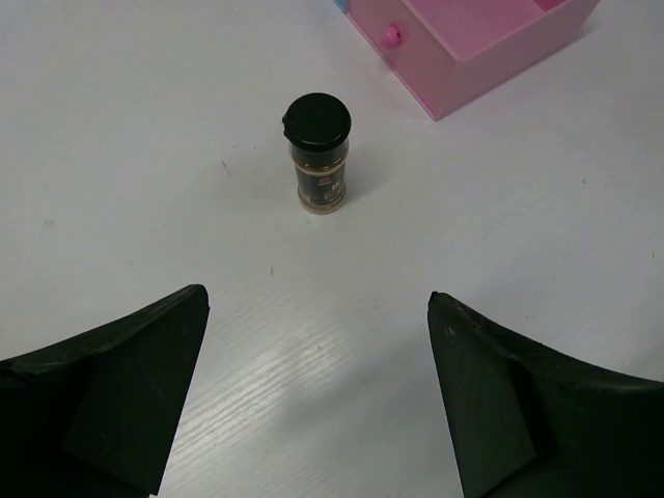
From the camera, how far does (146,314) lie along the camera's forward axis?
11.1cm

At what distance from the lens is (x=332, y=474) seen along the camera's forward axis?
279mm

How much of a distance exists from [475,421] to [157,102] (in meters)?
0.376

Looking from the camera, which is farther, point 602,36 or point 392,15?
point 602,36

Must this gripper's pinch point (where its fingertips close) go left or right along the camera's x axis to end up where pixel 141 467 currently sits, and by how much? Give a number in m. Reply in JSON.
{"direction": "left", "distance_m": 0.041}

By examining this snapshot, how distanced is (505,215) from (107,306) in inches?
12.83

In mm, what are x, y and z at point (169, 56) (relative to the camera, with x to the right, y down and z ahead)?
(-154, -186, 383)

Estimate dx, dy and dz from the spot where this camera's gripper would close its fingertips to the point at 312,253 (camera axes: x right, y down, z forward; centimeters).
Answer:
(-0.9, -1.6, 17.6)

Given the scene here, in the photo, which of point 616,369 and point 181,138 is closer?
point 616,369

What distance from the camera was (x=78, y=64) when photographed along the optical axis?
38.1 centimetres

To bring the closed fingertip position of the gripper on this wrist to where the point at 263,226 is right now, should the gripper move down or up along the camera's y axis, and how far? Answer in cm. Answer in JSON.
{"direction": "up", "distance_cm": 3.8}

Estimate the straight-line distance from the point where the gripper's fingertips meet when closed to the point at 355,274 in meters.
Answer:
0.173

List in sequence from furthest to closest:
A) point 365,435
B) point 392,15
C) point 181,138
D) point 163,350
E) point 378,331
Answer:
point 181,138 → point 392,15 → point 378,331 → point 365,435 → point 163,350

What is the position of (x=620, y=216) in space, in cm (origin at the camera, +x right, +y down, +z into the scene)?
(23.9, -3.0, 33.4)

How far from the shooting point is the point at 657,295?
0.314 m

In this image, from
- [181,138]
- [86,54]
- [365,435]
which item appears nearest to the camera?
[365,435]

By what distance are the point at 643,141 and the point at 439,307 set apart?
0.343 meters

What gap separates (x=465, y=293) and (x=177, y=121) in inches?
11.29

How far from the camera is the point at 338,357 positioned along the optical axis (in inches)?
11.88

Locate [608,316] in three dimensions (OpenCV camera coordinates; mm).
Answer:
(212, 49, 310)

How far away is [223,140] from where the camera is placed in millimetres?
356

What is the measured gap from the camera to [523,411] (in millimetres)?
77

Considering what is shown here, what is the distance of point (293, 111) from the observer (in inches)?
9.66

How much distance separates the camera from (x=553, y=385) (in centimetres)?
6.7

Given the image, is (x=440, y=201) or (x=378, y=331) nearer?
(x=378, y=331)

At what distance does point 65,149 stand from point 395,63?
30.3 centimetres

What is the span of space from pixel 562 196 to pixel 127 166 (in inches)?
14.62
